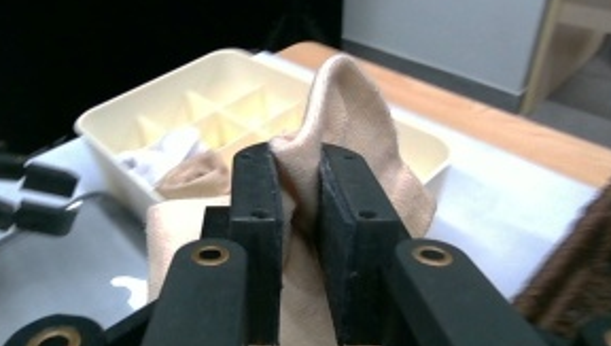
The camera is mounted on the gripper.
Prompt: How far is the cream divided box @ 126,122 from me, looking through this camera? Use centimeters. Just the number.
Response: 45.4

Prompt: Is the beige sock @ 348,126 in excess of 27 centimetres from the lens? Reply YES or NO.
Response: NO

Prompt: How far is the cream divided box @ 126,122 located from the spot at 278,3? Use centimeters. Just the number.
Response: 124.9

Prompt: please estimate depth for the spot at 516,15
Use centimeters. Just the number.
Response: 140.3

Prompt: How far is the spot at 141,15 away from the beige sock @ 348,126? Use centimeters. Just the number.
Response: 123.3

Prompt: Is the spot at 278,3 nearer to the camera than the spot at 474,141, or the other way round?
Response: spot at 474,141

Prompt: Tell me which of the spot at 425,24 and the spot at 365,228 is more distant from the lens.
Response: spot at 425,24

Prompt: Give the 3D distance separating the spot at 425,24 and the spot at 365,228. Use centimeters. Just the number.
Response: 166.4

